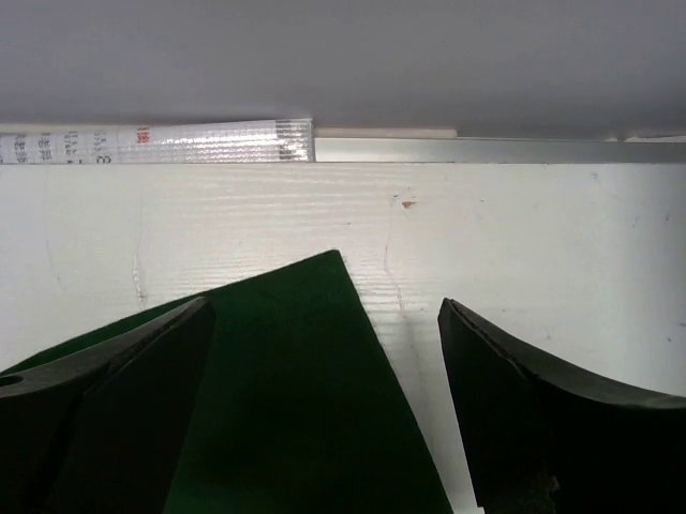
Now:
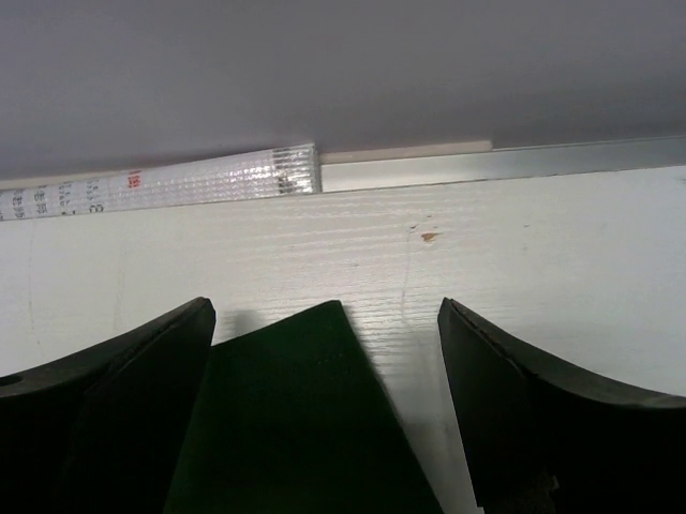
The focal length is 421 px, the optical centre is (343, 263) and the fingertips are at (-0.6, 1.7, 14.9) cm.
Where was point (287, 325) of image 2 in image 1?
[292, 270]
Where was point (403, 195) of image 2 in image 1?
[388, 169]
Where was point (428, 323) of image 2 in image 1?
[404, 273]
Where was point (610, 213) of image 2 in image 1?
[543, 197]
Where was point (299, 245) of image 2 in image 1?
[301, 205]
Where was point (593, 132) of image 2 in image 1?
[533, 131]
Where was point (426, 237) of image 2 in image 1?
[405, 204]
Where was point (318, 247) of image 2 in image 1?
[318, 207]
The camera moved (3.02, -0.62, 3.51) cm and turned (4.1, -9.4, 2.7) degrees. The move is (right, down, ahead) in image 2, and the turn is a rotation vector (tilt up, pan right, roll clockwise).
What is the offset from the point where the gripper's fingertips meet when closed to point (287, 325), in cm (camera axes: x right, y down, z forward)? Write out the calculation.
Match in image 1: (292, 270)
Lens distortion: small
Corrected for the turn = (292, 270) rotated by (-4.1, 9.4, -2.7) degrees = (362, 301)
Disparity in x = 362 - 287 = 75 px
Pixels from centre = 362 - 343 = 19 px
Depth = (focal length * move right - pixels from centre * move ahead) / disparity = (421 * 3.02 - 19 * 3.51) / 75 = (1271.42 - 66.69) / 75 = 1204.73 / 75 = 16.1 cm
Right of the camera = (x - centre x) * depth / focal length = (287 - 343) * 16.1 / 421 = -2.1 cm
Down from the camera = (y - centre y) * depth / focal length = (325 - 263) * 16.1 / 421 = 2.4 cm
Offset = (right, down, depth) - fingertips = (-2.1, 2.4, 16.1) - (-0.6, 1.7, 14.9) = (-1.5, 0.7, 1.2) cm
Would the fingertips close on that exact spot? maybe
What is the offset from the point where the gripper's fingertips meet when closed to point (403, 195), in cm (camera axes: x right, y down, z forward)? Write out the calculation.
Match in image 1: (388, 169)
Lens distortion: small
Corrected for the turn = (388, 169) rotated by (-4.1, 9.4, -2.7) degrees = (455, 194)
Disparity in x = 455 - 403 = 52 px
Pixels from centre = 455 - 343 = 112 px
Depth = (focal length * move right - pixels from centre * move ahead) / disparity = (421 * 3.02 - 112 * 3.51) / 52 = (1271.42 - 393.12) / 52 = 878.3 / 52 = 16.9 cm
Right of the camera = (x - centre x) * depth / focal length = (403 - 343) * 16.9 / 421 = 2.4 cm
Down from the camera = (y - centre y) * depth / focal length = (195 - 263) * 16.9 / 421 = -2.7 cm
Offset = (right, down, depth) - fingertips = (2.4, -2.7, 16.9) - (-0.6, 1.7, 14.9) = (3.0, -4.4, 2.0) cm
Would the fingertips close on that exact spot? no
